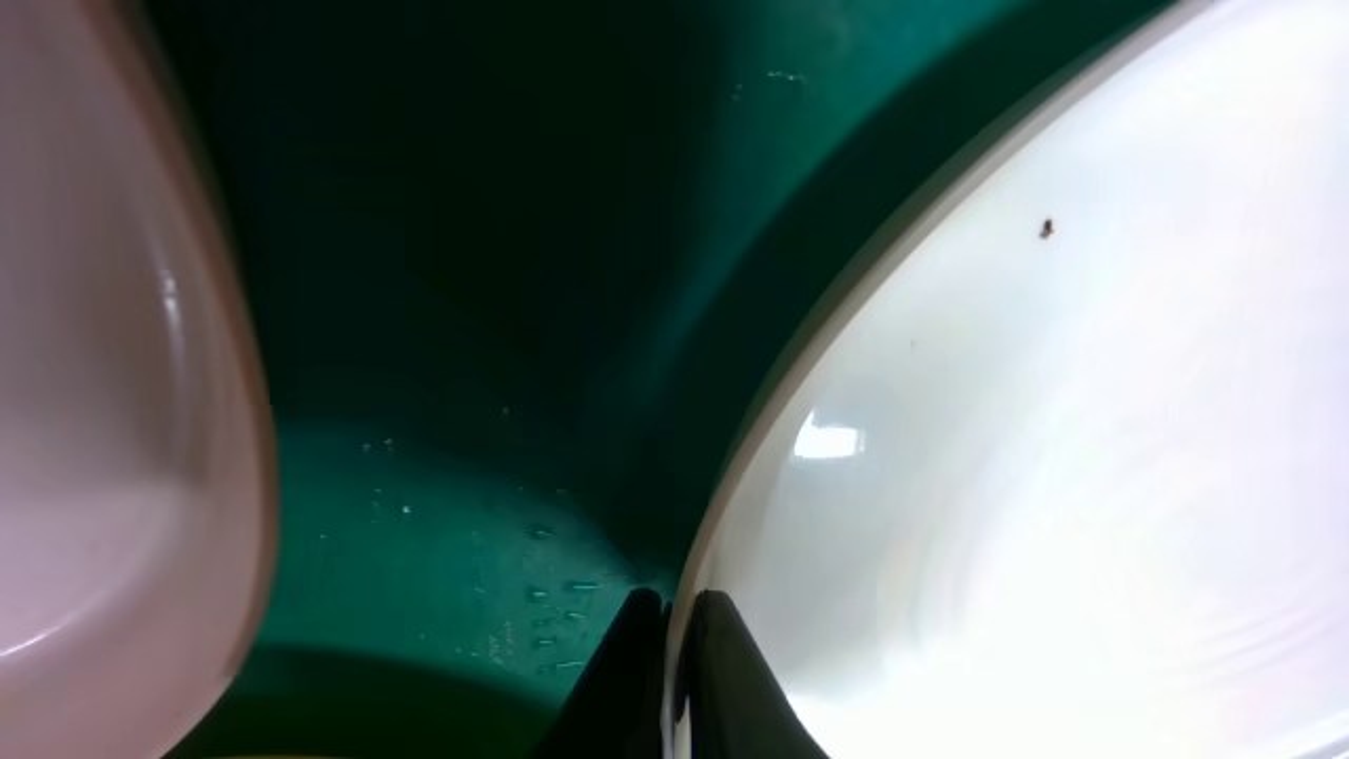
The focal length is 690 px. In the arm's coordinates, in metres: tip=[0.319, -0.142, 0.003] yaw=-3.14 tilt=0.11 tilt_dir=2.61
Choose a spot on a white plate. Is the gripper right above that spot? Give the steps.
White plate: at (138, 477)
Going straight down, the gripper lands at: (664, 577)
Error right in the picture ≈ -0.066 m
Error up in the picture ≈ 0.023 m
Picture right, in the arm's axes = (cos(yaw), sin(yaw)) = (cos(-3.14), sin(-3.14)) = (-1.000, -0.002)
Picture up, in the arm's axes = (-sin(yaw), cos(yaw)) = (0.002, -1.000)
Move = error right · picture right + error up · picture up = -0.066 · (-1.000, -0.002) + 0.023 · (0.002, -1.000) = (0.066, -0.023) m
Target = tip + move = (0.319, -0.142) + (0.066, -0.023) = (0.385, -0.165) m
Distance to move = √(0.066² + (-0.023)²) = 0.070 m
Lined up (within 0.02 m)? 0.070 ≥ 0.02, so no
